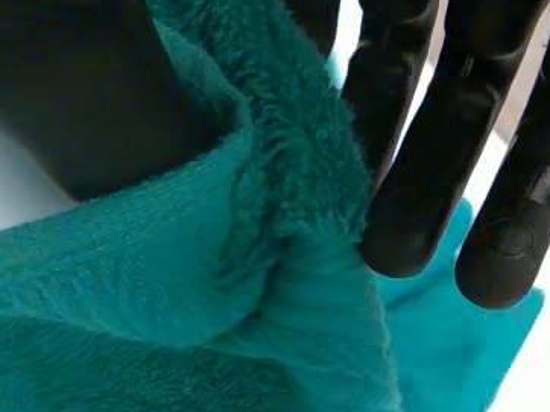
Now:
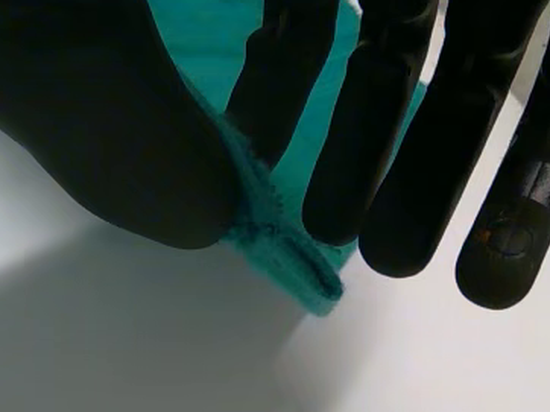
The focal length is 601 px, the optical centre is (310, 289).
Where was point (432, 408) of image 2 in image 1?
out of view
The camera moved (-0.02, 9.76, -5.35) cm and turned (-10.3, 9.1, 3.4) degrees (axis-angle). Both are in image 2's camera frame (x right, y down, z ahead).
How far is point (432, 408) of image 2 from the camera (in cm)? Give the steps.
Same point in image 1: out of view, so can't triangulate
Depth ≈ 25.2 cm
